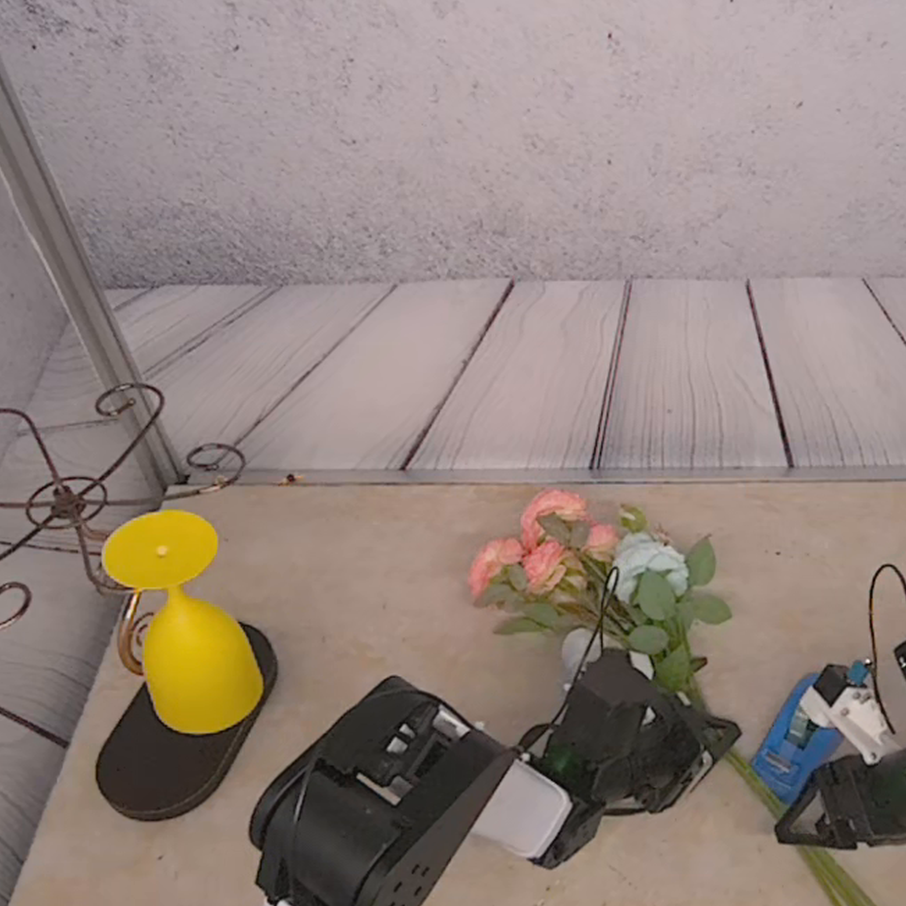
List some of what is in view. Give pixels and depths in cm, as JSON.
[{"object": "yellow plastic goblet", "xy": [202, 674], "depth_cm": 78.1}, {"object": "curly metal wire stand", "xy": [77, 503], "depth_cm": 78.3}, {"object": "black oval tray", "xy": [118, 746], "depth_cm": 99.2}]
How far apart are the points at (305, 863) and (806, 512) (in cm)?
78.4
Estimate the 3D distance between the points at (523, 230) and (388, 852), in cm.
68.4
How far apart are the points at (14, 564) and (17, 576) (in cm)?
3.0
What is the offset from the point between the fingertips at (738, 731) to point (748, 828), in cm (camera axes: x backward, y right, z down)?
4.7, 0.3, 7.9
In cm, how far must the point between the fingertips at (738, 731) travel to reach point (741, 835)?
9.8
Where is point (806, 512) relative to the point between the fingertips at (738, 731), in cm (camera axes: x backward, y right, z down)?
-21.7, 10.4, -21.4
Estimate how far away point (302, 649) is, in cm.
108.6
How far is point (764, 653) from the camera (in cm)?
107.4
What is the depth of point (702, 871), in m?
0.931
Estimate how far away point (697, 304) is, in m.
1.107
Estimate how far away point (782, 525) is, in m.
1.195
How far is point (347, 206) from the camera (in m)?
1.020
